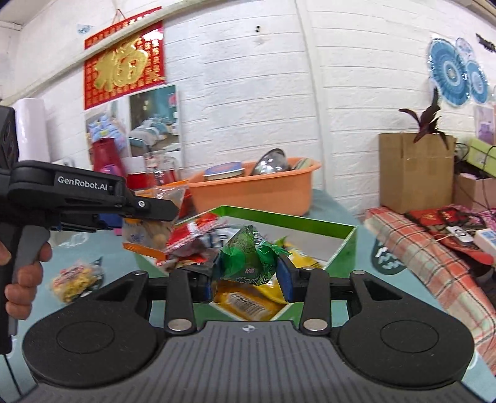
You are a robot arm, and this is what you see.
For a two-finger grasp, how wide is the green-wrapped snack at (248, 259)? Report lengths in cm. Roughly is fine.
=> Looks like 3 cm.
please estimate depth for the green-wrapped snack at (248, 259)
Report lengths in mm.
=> It's 129 mm away.
